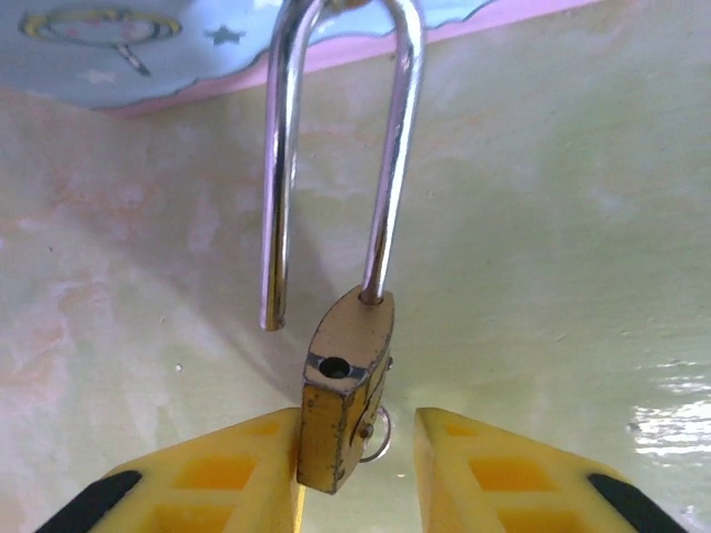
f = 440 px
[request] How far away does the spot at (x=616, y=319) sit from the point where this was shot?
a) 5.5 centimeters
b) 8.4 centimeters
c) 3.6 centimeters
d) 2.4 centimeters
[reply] b) 8.4 centimeters
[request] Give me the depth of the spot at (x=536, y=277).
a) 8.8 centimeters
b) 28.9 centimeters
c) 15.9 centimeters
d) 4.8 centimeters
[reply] a) 8.8 centimeters
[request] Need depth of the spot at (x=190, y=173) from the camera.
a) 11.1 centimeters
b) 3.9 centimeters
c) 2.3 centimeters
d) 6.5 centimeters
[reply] a) 11.1 centimeters
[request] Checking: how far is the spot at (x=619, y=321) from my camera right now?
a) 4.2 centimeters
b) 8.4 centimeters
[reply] b) 8.4 centimeters
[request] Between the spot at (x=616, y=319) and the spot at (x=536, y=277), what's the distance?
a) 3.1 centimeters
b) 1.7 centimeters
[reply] b) 1.7 centimeters
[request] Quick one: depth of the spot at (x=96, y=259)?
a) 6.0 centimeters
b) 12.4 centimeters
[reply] b) 12.4 centimeters
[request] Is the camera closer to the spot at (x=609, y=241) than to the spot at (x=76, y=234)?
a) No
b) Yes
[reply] b) Yes
